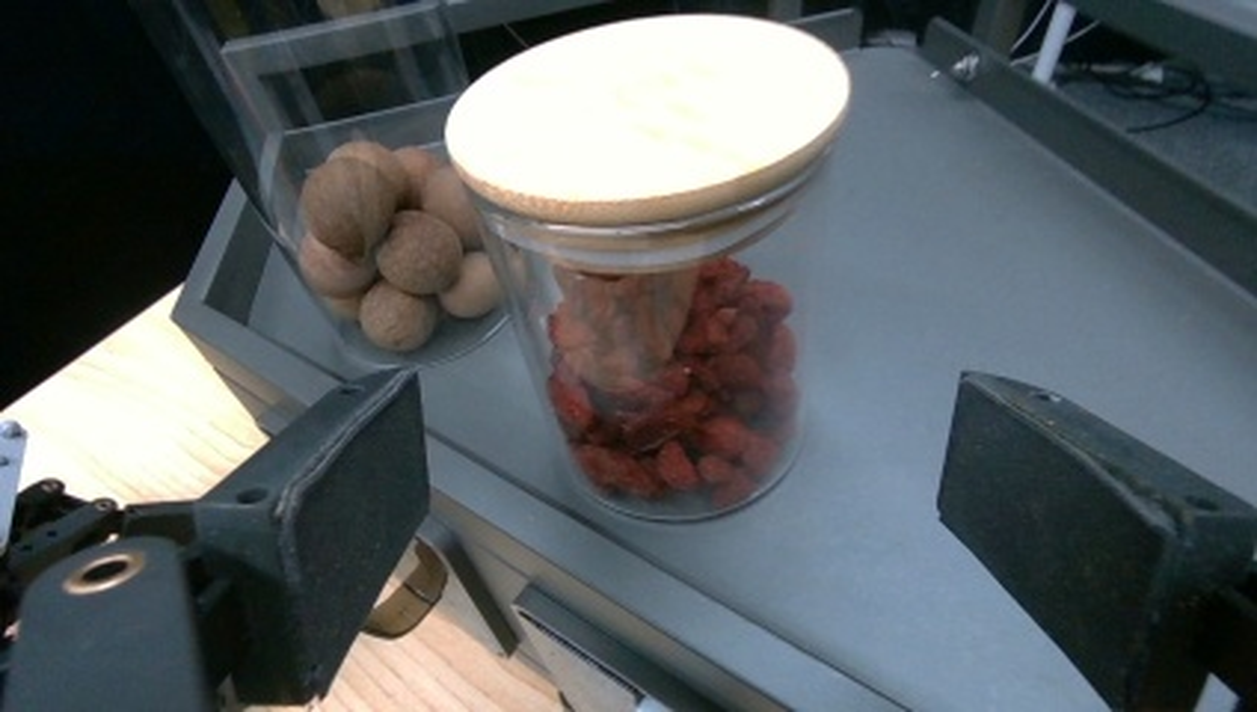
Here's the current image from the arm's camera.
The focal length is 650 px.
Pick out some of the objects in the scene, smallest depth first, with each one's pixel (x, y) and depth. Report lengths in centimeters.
- red dried berry: [721, 280]; 10.0 cm
- clear glass jar: [659, 312]; 10.3 cm
- red dried berry: [763, 298]; 10.8 cm
- red dried berry: [745, 327]; 11.1 cm
- red dried berry: [730, 369]; 11.7 cm
- red dried berry: [781, 351]; 12.2 cm
- red dried berry: [748, 404]; 12.5 cm
- red dried berry: [644, 431]; 12.6 cm
- red dried berry: [721, 434]; 12.8 cm
- red dried berry: [573, 407]; 12.9 cm
- red dried berry: [781, 390]; 12.9 cm
- red dried berry: [674, 467]; 13.3 cm
- red dried berry: [712, 470]; 13.5 cm
- red dried berry: [760, 455]; 13.7 cm
- clear glass jar: [330, 117]; 14.1 cm
- red dried berry: [736, 490]; 14.2 cm

